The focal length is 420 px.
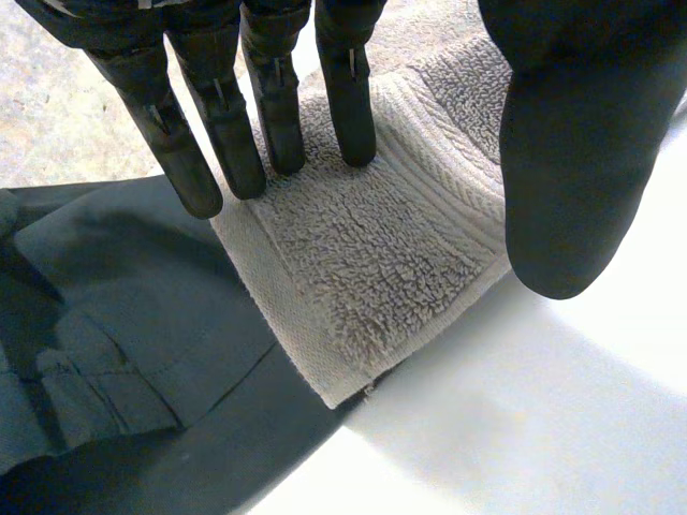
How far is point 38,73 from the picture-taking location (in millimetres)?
541

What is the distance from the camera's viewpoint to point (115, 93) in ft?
1.932

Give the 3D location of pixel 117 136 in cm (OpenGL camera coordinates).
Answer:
(-33.0, 18.1, -60.8)

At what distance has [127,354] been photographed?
0.657ft

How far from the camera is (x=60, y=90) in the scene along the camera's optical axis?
55.8cm

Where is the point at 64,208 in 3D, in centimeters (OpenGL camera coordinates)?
(-16.0, 3.0, -24.0)

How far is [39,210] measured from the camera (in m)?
0.242

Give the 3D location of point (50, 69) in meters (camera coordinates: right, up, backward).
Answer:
(-0.384, 0.251, -0.546)

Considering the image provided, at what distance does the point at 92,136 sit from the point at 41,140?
0.061 m

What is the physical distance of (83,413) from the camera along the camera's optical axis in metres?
0.157

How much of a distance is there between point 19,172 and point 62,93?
121 millimetres

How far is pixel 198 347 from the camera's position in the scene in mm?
212

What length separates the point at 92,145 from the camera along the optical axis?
0.596 meters

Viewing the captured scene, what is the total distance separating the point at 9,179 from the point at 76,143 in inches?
3.81

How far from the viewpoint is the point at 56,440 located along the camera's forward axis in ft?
0.459
